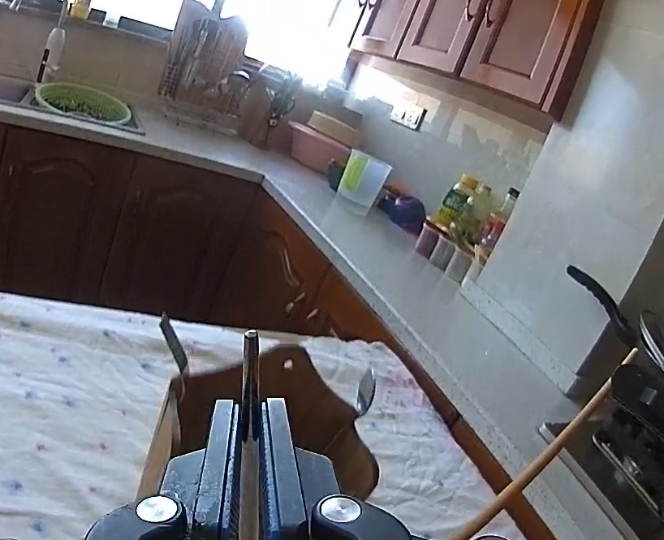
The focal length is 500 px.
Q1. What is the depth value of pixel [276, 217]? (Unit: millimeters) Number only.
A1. 1296

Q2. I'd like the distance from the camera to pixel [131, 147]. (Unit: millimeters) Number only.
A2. 1199

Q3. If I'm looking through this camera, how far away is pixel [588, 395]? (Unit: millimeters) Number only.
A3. 893

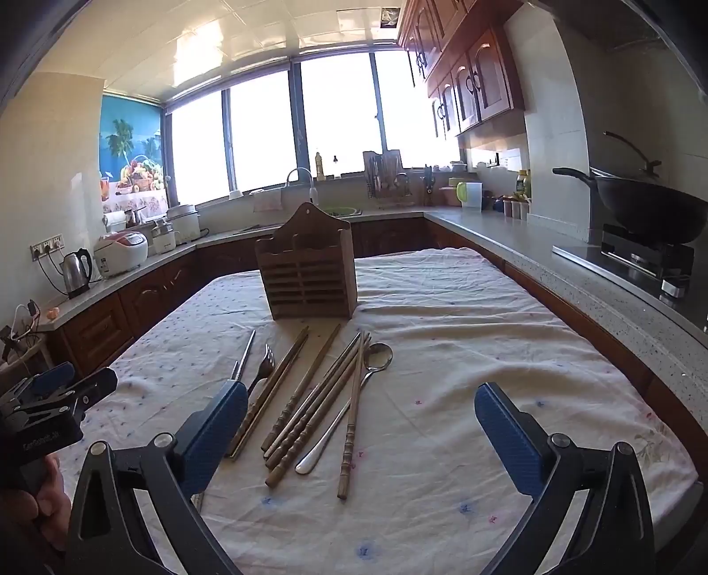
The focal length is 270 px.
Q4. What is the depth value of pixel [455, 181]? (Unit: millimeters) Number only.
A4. 1677

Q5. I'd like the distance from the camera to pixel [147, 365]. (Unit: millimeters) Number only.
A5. 335

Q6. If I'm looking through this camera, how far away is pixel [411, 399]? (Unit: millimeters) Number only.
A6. 249

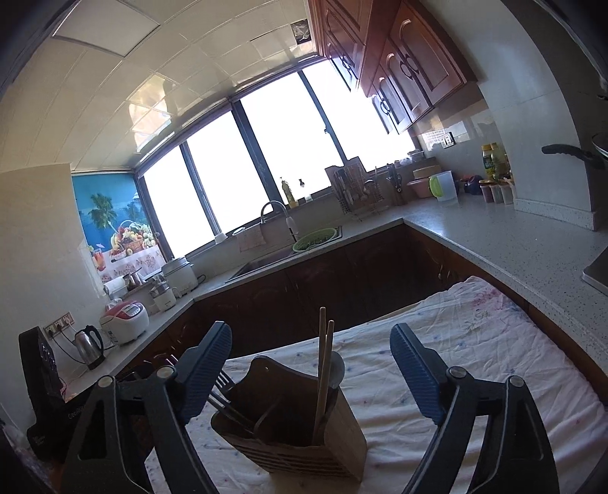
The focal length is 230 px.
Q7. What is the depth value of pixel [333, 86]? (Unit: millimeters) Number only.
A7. 1617

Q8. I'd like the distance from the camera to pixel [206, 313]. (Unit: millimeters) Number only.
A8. 1493

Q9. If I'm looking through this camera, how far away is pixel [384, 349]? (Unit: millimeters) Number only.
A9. 412

